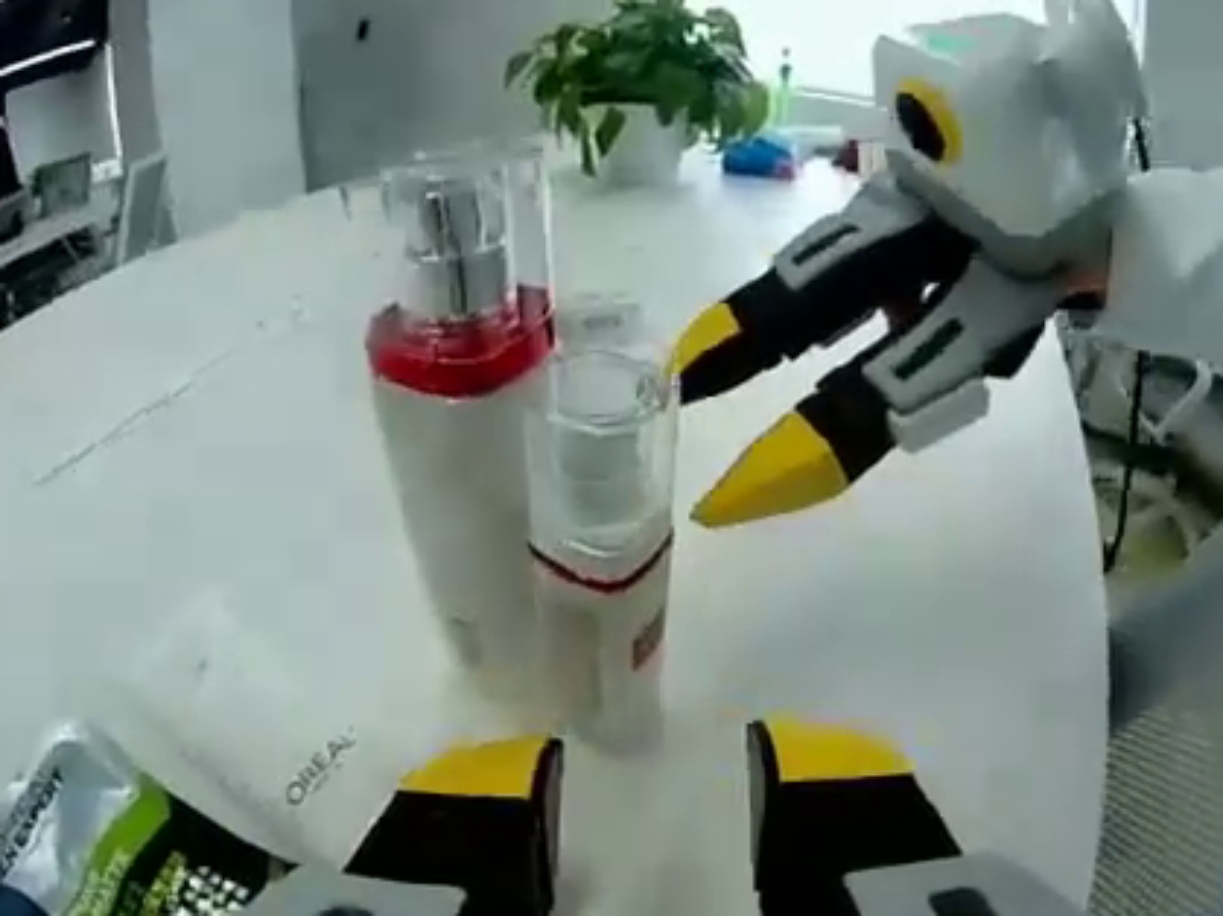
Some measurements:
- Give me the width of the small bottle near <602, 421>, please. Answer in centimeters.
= 3.2
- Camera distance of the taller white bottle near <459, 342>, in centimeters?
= 12.6
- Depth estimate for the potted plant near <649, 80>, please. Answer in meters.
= 0.745
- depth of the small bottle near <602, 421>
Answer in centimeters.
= 11.8
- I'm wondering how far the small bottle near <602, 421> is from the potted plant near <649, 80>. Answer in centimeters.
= 80.1
